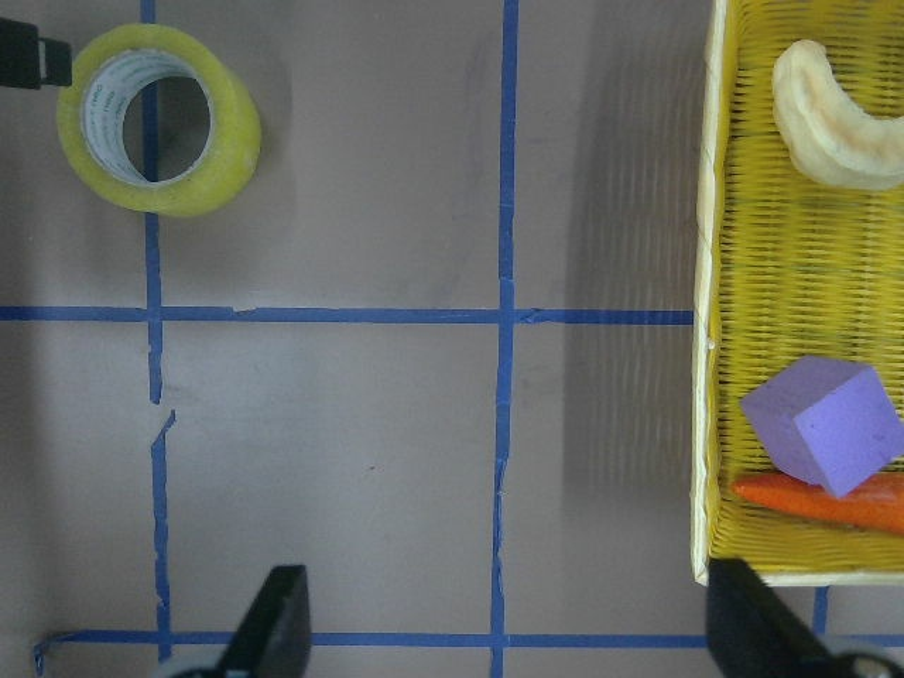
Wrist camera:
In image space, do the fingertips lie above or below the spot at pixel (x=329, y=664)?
The fingertips appear above the spot at pixel (x=329, y=664) in the picture.

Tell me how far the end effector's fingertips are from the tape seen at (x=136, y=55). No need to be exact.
About 0.39 m from the tape seen at (x=136, y=55).

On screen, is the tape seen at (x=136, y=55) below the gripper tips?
No.

